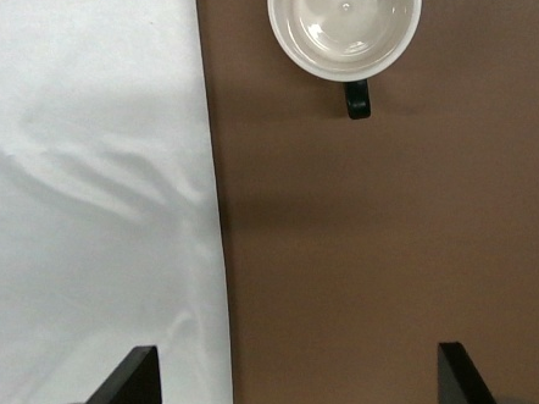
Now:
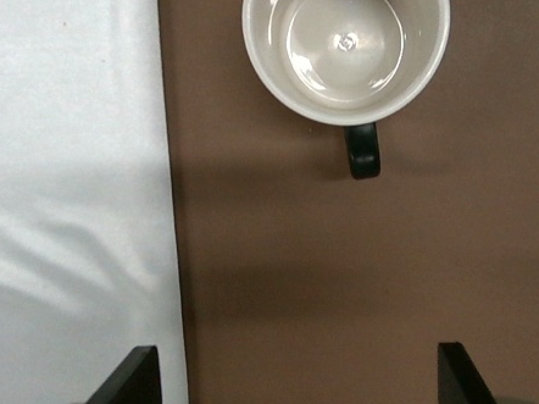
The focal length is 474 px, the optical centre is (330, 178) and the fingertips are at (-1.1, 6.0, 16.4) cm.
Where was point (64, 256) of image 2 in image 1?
[126, 178]
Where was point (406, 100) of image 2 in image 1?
[388, 63]
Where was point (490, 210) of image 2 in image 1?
[459, 143]
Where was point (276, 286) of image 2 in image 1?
[293, 202]
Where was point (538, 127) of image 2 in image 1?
[499, 75]
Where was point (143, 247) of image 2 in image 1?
[188, 171]
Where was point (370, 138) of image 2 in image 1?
[362, 89]
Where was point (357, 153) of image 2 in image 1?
[353, 100]
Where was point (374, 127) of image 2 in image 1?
[365, 82]
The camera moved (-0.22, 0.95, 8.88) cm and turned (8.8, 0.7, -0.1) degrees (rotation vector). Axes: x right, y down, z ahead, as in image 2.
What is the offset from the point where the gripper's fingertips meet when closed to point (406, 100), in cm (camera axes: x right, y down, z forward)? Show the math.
In image 1: (388, 63)
Lens distortion: small
Corrected for the turn = (388, 63) rotated by (-8.8, -0.7, 0.1) degrees = (381, 138)
Disparity in y = 138 − 100 = 38 px
Pixels from centre = 138 − 178 = -40 px
Depth = (focal length × move down − pixels from centre × move ahead) ÷ disparity = (474 × 0.95 − (-40) × 8.88) ÷ 38 = (450.3 − (-355.2)) ÷ 38 = 805.5 ÷ 38 = 21.2 cm
Right of the camera = (x − centre x) × depth ÷ focal length = (406 − 330) × 21.2 ÷ 474 = 3.4 cm
Down from the camera = (y − centre y) × depth ÷ focal length = (100 − 178) × 21.2 ÷ 474 = -3.5 cm
Offset = (right, down, depth) − fingertips = (3.4, -3.5, 21.2) − (-1.1, 6.0, 16.4) = (4.5, -9.5, 4.8) cm
Between the fingers? no
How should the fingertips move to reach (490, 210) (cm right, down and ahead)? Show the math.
In image 1: (459, 143)
Lens distortion: small
Corrected for the turn = (459, 143) rotated by (-8.8, -0.7, 0.1) degrees = (453, 216)
Disparity in x = 453 − 490 = -37 px
Pixels from centre = 453 − 330 = 123 px
Depth = (focal length × move right − pixels from centre × move ahead) ÷ disparity = (474 × (-0.22) − 123 × 8.88) ÷ (-37) = (-104.28 − 1092.24) ÷ (-37) = -1196.52 ÷ (-37) = 32.3 cm
Right of the camera = (x − centre x) × depth ÷ focal length = (490 − 330) × 32.3 ÷ 474 = 10.9 cm
Down from the camera = (y − centre y) × depth ÷ focal length = (210 − 178) × 32.3 ÷ 474 = 2.2 cm
Offset = (right, down, depth) − fingertips = (10.9, 2.2, 32.3) − (-1.1, 6.0, 16.4) = (12.0, -3.8, 15.9) cm
Between the fingers? no
